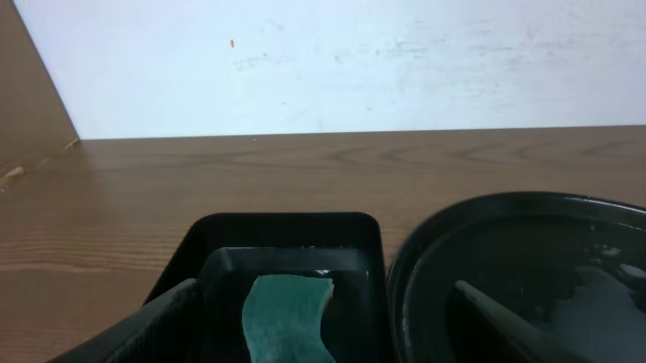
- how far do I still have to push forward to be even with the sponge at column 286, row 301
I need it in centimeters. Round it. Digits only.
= 12
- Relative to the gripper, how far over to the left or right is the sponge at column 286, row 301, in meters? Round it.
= left 0.03
